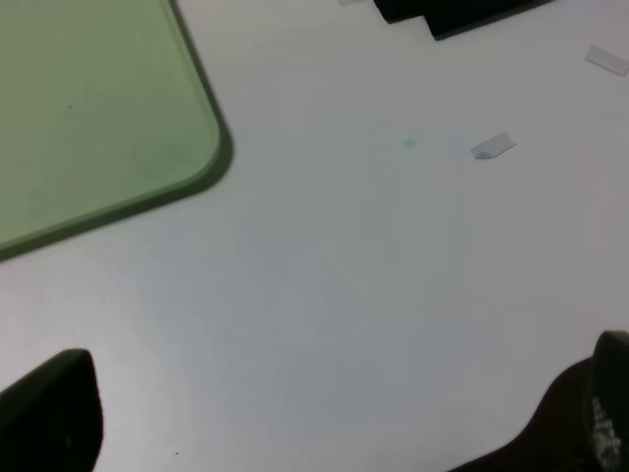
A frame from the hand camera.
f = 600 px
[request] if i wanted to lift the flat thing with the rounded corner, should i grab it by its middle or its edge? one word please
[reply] edge
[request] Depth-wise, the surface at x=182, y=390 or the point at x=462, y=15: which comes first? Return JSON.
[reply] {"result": "surface at x=182, y=390"}
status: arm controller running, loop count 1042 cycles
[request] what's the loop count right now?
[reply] the loop count is 1042 cycles.
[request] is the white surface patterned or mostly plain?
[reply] it's mostly plain, with just a few small marks and bits of tape-like stuff on it.
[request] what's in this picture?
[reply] a white surface with part of a light green tray at the upper left, a black object at the top, a couple of small greyish strips on the right, and dark shapes at the bottom corners.
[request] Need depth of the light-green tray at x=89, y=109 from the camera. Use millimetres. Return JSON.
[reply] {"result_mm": 397}
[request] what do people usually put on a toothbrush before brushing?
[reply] a bit of toothpaste
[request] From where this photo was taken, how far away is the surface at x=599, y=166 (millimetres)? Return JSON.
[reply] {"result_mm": 384}
